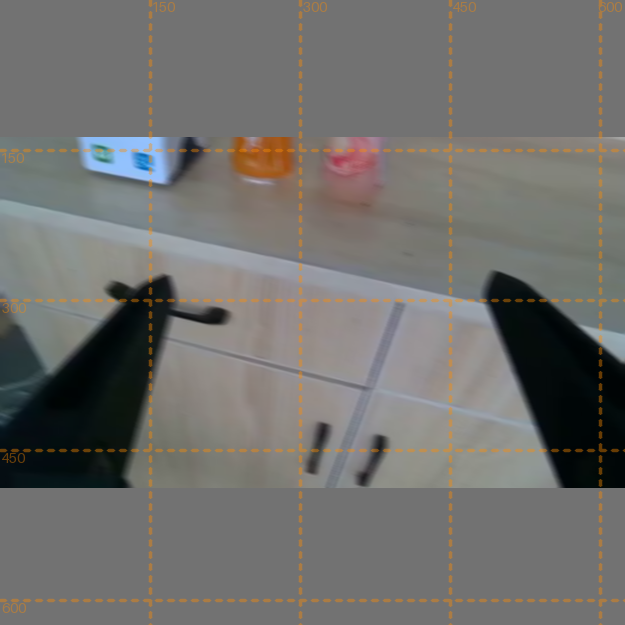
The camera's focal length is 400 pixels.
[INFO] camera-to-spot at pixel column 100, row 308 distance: 46.0 cm
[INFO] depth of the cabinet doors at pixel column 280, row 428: 58.9 cm
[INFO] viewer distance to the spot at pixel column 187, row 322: 43.7 cm
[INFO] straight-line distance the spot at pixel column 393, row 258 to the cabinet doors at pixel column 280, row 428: 32.4 cm
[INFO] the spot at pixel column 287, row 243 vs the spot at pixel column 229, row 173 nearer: the spot at pixel column 287, row 243
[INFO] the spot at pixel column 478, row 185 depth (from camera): 50.1 cm
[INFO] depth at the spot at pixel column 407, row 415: 49.5 cm
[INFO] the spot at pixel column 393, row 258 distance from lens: 38.9 cm
